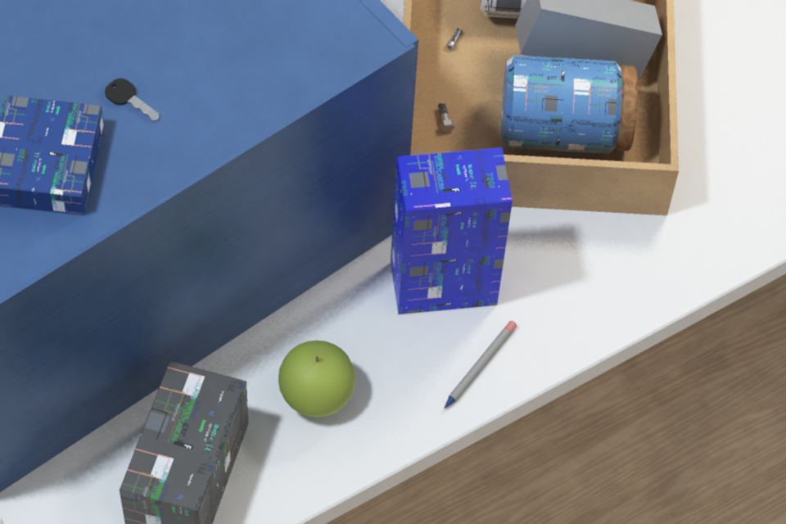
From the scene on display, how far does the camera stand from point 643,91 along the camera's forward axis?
210.9 centimetres

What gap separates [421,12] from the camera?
2151 mm

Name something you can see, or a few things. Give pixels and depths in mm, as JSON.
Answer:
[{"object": "box", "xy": [449, 230], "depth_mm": 1856}, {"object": "block", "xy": [589, 30], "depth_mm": 2045}]

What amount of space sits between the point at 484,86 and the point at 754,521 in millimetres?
828

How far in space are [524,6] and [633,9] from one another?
0.105 meters

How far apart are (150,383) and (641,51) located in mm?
574

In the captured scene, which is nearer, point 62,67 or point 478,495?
point 62,67

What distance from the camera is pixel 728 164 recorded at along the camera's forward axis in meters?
2.070

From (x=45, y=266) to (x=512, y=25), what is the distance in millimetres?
668

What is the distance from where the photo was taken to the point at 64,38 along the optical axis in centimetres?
177.5

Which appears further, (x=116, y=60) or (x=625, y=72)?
(x=625, y=72)

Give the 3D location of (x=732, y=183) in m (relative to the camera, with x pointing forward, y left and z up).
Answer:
(2.058, -0.325, 0.075)

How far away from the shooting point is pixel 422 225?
1.843m

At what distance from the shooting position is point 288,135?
1749 mm

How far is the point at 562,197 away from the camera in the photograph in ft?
6.620

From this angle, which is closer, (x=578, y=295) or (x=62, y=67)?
(x=62, y=67)

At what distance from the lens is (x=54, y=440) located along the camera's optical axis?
1858 millimetres

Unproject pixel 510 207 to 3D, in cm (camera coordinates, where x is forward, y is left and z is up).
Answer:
(183.7, -10.0, 4.7)
